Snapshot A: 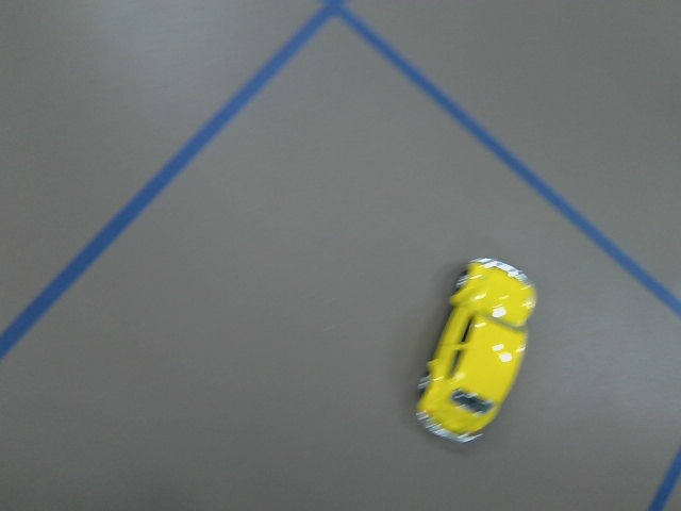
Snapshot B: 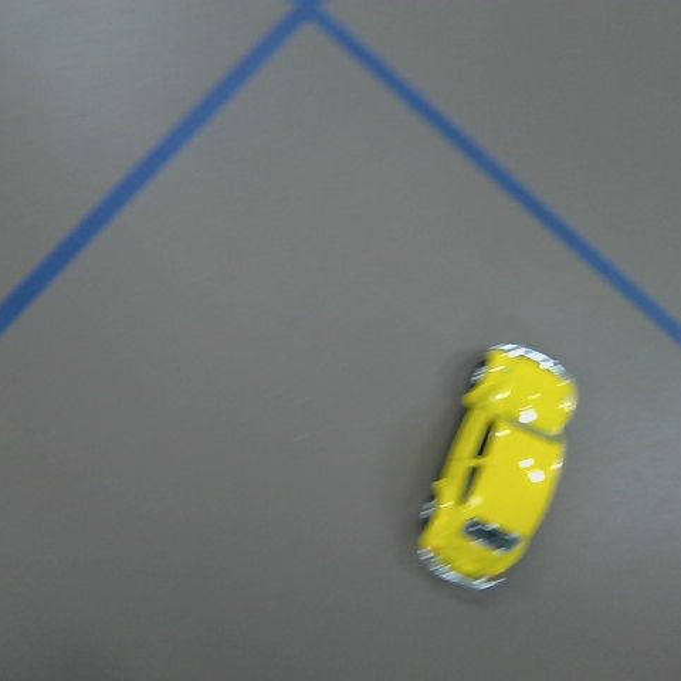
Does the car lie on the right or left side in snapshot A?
Right

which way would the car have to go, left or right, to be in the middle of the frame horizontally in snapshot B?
Left

